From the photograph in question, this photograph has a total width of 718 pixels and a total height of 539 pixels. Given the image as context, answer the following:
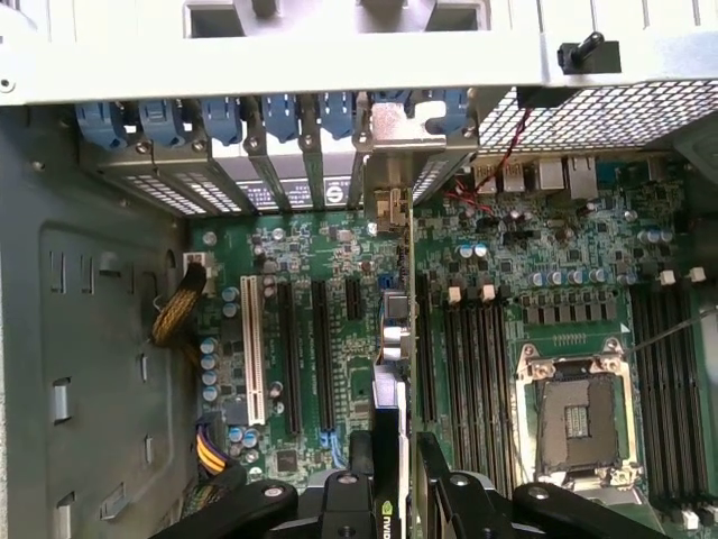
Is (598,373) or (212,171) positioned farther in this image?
(598,373)

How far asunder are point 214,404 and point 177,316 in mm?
88

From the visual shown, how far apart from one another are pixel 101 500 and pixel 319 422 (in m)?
0.127

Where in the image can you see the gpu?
[393,337]

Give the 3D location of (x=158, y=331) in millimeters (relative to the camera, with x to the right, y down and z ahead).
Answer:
(-91, 26, 201)

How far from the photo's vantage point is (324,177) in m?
0.206

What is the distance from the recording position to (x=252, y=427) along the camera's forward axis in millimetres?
264

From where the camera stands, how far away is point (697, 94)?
18.3 centimetres

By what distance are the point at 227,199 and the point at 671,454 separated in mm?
314

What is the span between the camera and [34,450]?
0.427 ft

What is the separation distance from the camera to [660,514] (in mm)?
276

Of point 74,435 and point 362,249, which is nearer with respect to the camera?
point 74,435

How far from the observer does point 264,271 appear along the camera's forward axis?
272 mm

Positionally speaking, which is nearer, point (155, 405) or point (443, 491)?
point (443, 491)

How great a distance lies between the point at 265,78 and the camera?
124mm

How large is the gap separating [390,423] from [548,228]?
204mm

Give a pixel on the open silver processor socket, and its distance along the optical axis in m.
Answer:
(571,422), 0.277 m

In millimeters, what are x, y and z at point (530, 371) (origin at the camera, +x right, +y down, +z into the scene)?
(108, 61, 277)

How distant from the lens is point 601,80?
0.435 ft

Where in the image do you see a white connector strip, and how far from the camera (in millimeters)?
(249,349), 255 millimeters
